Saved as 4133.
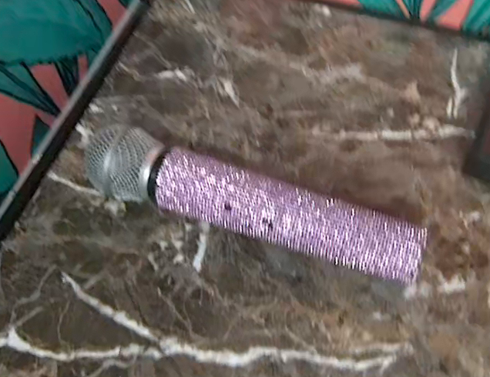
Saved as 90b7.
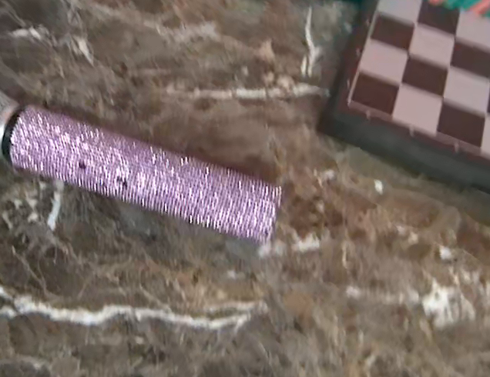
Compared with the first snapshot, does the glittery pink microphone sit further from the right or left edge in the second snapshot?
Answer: right
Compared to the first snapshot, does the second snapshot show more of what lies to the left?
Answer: no
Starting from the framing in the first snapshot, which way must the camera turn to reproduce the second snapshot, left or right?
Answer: right
